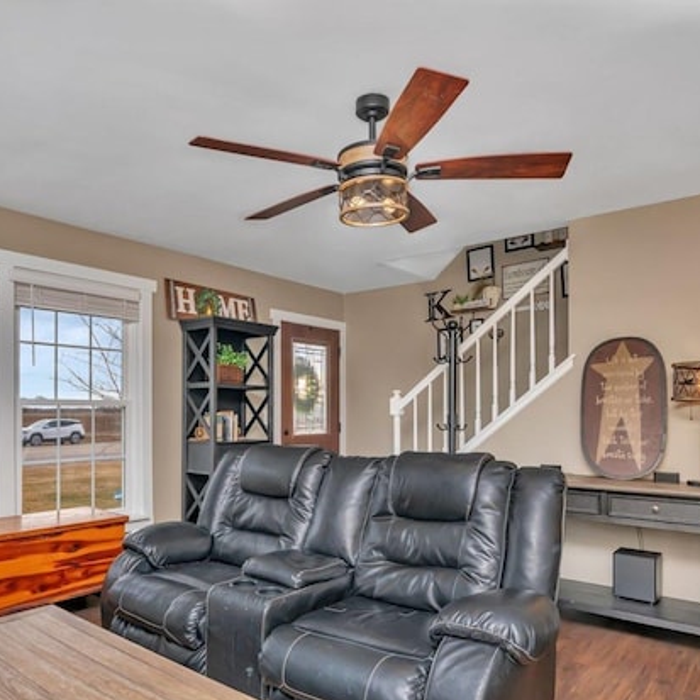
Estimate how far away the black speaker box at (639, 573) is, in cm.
347.3
